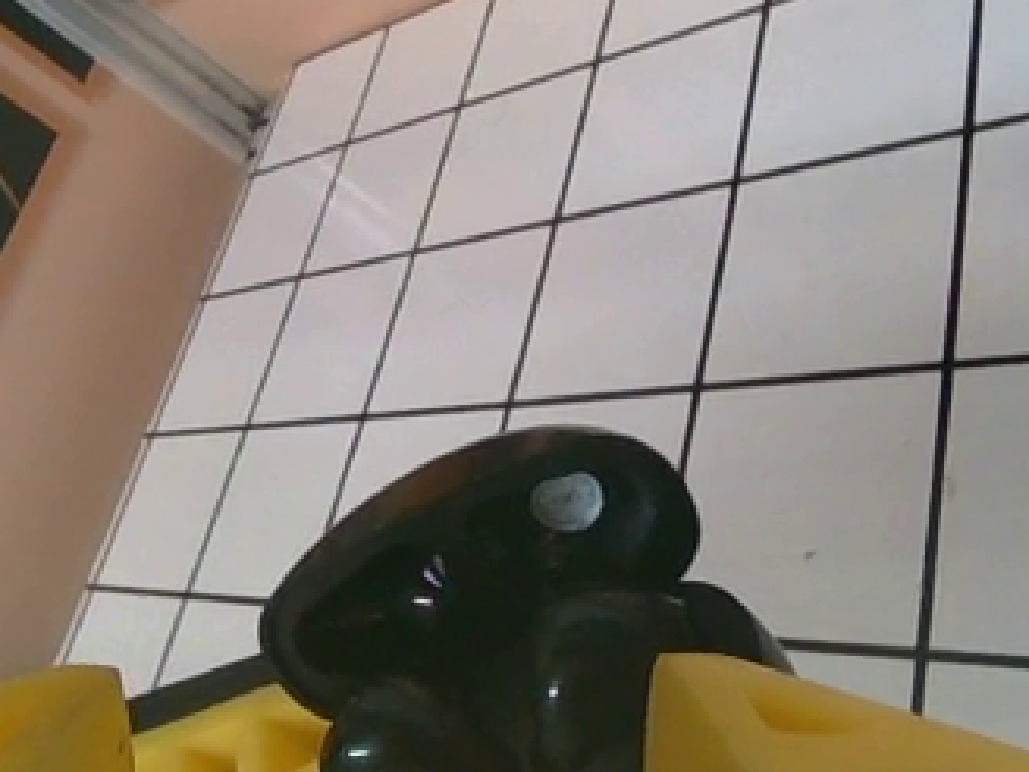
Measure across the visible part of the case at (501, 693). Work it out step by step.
True span: about 4.2 cm
Edges: (327, 740), (760, 625)
Span in pixels = sqrt((760 - 327)^2 + (740 - 625)^2) = 448 px
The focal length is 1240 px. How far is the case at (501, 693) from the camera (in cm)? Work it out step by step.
Depth = focal length * true span / span in pixels = 1240 * 4.2 / 448 = 11.6 cm
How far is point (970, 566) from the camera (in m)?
0.382
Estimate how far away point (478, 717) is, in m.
0.117
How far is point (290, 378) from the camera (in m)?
0.709
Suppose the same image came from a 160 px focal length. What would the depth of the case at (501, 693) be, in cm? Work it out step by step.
Depth = focal length * true span / span in pixels = 160 * 4.2 / 448 = 1.5 cm
